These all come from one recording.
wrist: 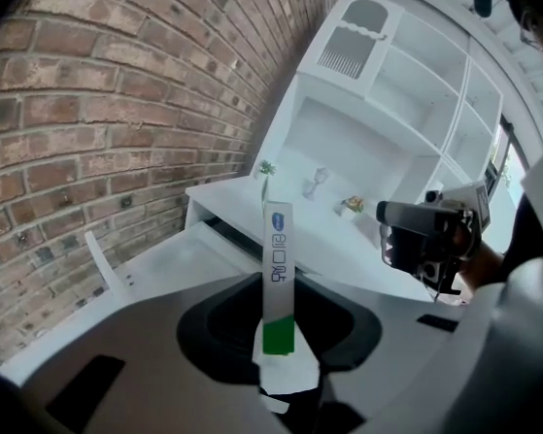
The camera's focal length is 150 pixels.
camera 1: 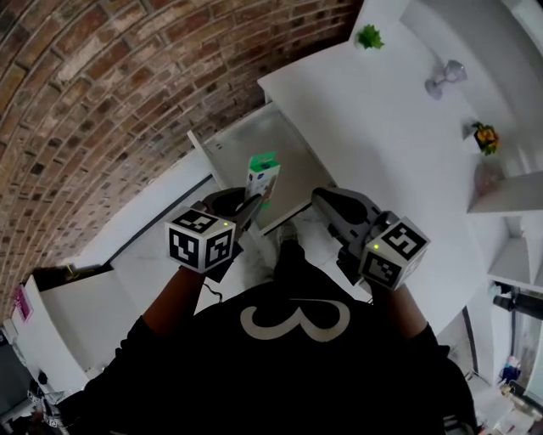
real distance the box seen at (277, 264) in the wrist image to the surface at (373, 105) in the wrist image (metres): 0.669
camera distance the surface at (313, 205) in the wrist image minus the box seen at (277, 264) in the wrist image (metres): 0.615
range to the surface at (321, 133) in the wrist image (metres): 0.725
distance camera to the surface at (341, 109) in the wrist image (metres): 0.591
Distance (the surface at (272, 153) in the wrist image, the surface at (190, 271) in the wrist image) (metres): 0.647
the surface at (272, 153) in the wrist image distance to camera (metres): 0.723
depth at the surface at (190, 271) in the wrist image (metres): 0.376
